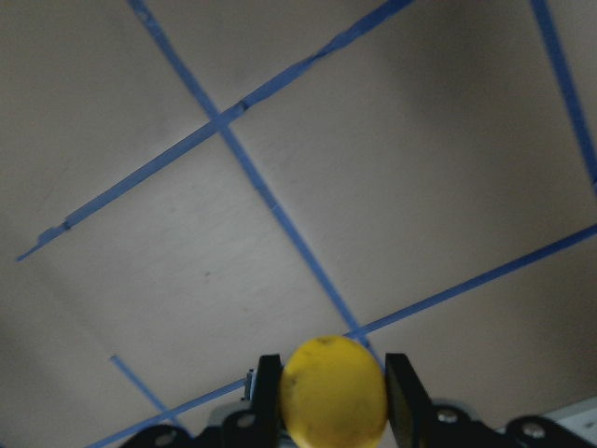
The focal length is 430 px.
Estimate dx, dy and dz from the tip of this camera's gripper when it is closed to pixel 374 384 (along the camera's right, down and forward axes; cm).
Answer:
(1.3, -0.5, -1.5)

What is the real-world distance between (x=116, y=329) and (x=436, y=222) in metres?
0.339

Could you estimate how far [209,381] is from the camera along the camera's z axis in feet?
1.570

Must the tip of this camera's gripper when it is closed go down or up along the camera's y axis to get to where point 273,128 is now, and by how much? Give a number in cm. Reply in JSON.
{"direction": "up", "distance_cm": 13.6}

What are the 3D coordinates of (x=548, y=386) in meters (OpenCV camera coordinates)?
(0.263, 0.171, 0.457)

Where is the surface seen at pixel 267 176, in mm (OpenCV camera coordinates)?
(-27, -41, 367)

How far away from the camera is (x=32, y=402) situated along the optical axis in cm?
51.2

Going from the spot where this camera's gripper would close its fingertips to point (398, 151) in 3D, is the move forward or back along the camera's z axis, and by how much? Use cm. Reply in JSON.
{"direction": "forward", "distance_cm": 19.1}

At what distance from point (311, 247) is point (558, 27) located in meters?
0.252

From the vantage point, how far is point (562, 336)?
427 mm

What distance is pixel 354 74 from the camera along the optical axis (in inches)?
12.82

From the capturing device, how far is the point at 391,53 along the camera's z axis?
318mm

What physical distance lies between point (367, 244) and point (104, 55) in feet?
0.866

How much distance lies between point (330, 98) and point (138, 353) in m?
0.334

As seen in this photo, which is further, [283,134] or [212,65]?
[283,134]

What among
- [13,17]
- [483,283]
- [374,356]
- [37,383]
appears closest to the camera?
[13,17]

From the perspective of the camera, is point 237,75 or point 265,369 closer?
point 265,369

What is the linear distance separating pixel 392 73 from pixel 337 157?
7.6 centimetres

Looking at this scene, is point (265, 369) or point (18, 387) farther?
point (18, 387)

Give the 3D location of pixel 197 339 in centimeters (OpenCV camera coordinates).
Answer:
(-10.7, 11.9, 45.2)

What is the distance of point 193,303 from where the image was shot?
43.2 centimetres

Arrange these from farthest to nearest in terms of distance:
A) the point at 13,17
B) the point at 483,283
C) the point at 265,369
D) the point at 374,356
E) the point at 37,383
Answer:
the point at 37,383, the point at 374,356, the point at 483,283, the point at 13,17, the point at 265,369

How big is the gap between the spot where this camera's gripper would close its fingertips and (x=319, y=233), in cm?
23.4

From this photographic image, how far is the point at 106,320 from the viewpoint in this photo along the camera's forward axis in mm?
448

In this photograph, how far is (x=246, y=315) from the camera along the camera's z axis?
43.5cm

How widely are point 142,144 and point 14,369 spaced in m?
0.327

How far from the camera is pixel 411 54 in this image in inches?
12.48
